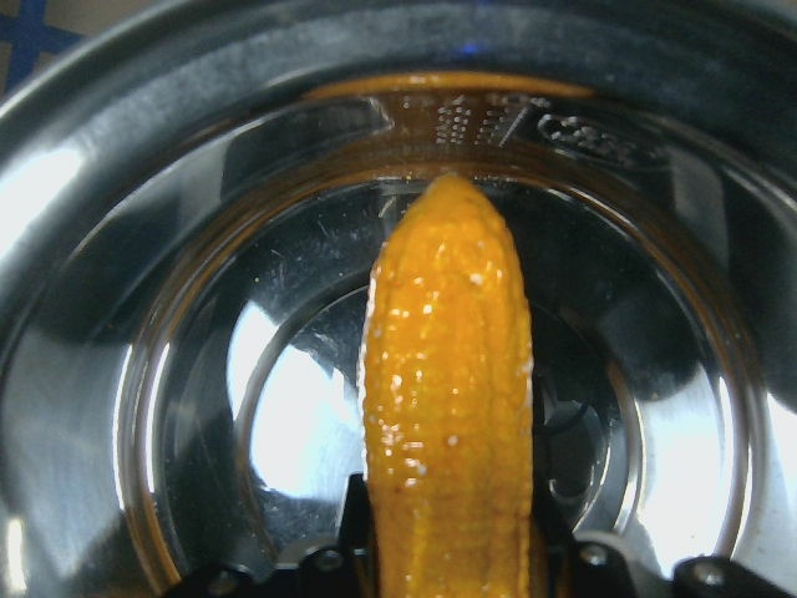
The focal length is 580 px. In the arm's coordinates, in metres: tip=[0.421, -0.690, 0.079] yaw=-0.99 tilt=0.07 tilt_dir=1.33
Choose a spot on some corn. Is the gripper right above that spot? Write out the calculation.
Corn: at (446, 336)
Where the gripper would land: (445, 511)
Error right in the image ≈ 0.000 m
Error up in the image ≈ 0.053 m
Image right, in the arm's axes = (cos(yaw), sin(yaw)) = (cos(-0.99), sin(-0.99)) = (0.549, -0.836)
Image up, in the arm's axes = (-sin(yaw), cos(yaw)) = (0.836, 0.549)
Move = error right * image right + error up * image up = 0.000 * (0.549, -0.836) + 0.053 * (0.836, 0.549) = (0.044, 0.029) m
New position = tip + move = (0.421, -0.690) + (0.044, 0.029) = (0.465, -0.661) m
Length of the move = sqrt(0.044^2 + 0.029^2) = 0.053 m
Lined up (within 0.02 m)? 0.053 >= 0.02, so no
